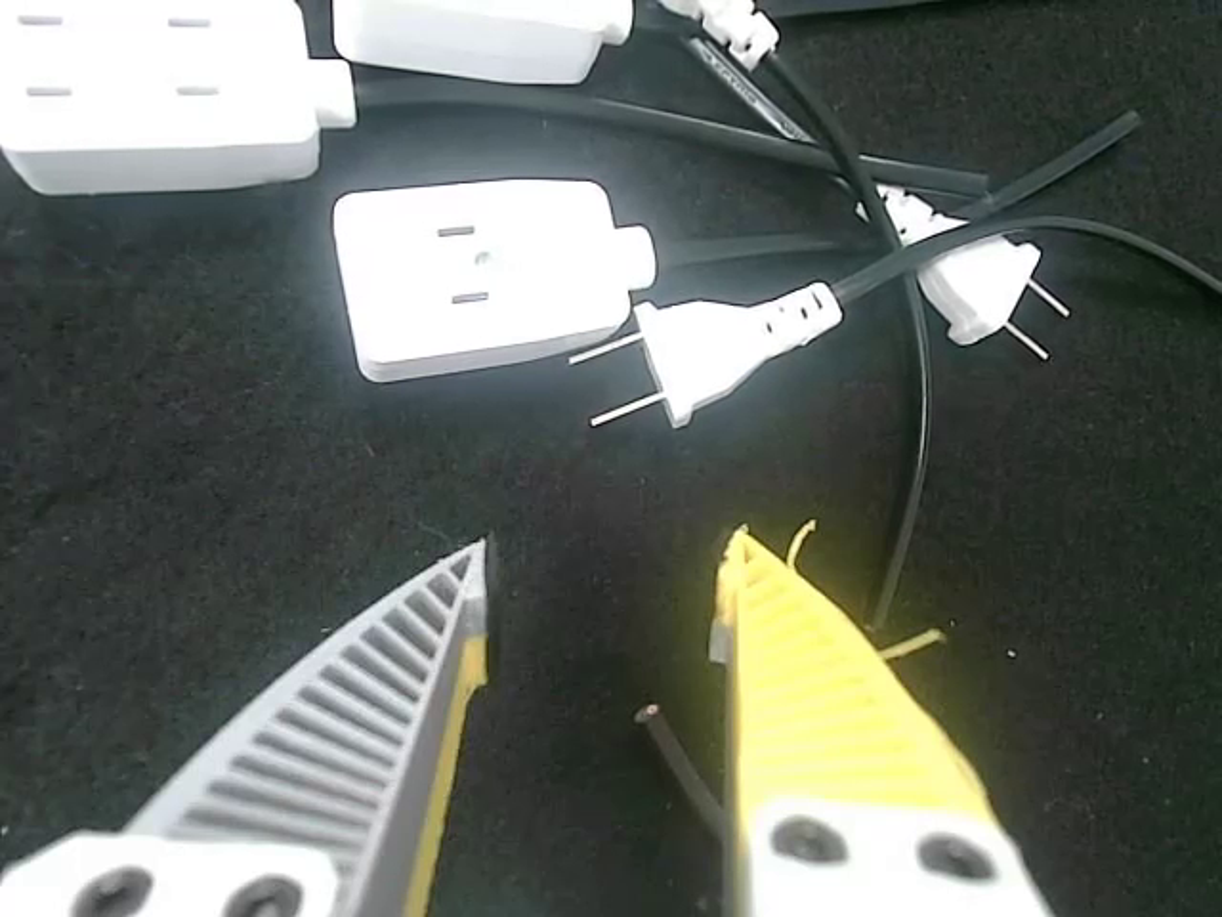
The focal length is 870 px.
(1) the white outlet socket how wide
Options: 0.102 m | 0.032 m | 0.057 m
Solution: 0.032 m
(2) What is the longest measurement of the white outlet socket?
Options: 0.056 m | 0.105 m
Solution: 0.056 m
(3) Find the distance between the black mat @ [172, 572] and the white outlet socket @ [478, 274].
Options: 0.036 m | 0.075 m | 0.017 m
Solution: 0.075 m
